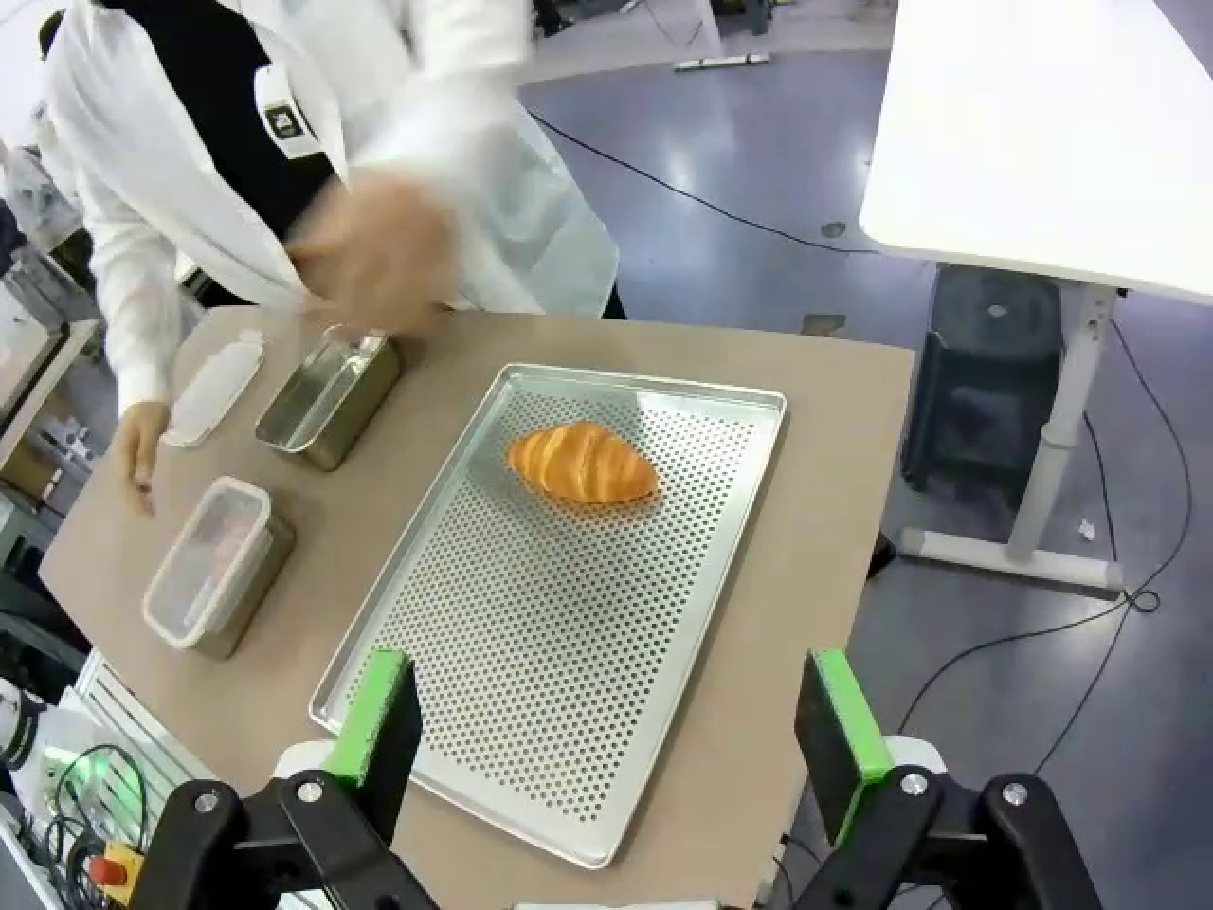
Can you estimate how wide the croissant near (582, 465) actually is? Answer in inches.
Approx. 2.8 inches

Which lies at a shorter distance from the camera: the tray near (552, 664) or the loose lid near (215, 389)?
The tray

